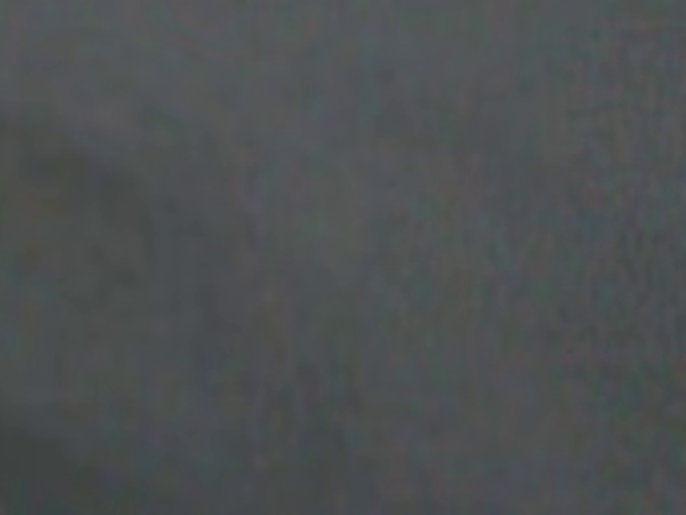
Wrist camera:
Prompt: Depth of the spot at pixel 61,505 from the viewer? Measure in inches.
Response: Estimated at 13.4 in.

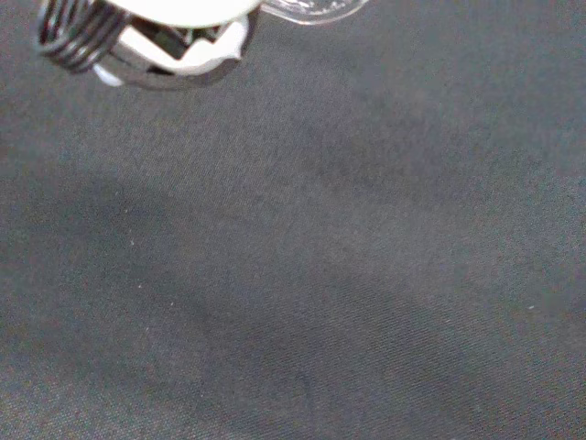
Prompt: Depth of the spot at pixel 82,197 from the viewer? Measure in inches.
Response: Estimated at 7.6 in.

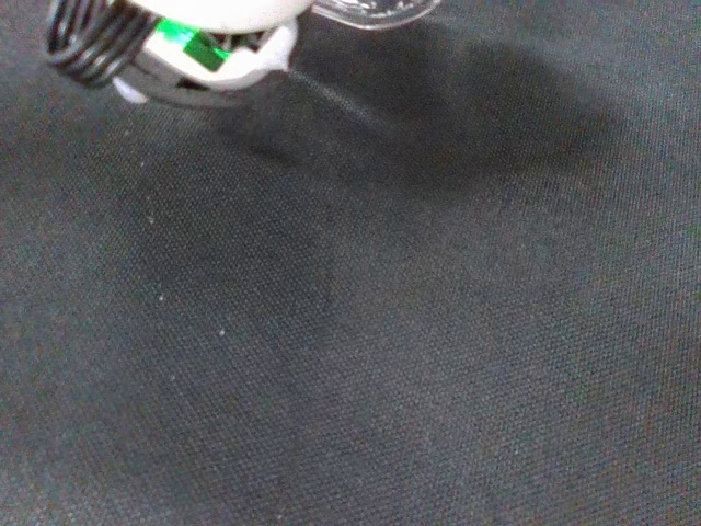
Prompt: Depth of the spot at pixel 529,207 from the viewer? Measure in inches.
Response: Estimated at 5.2 in.

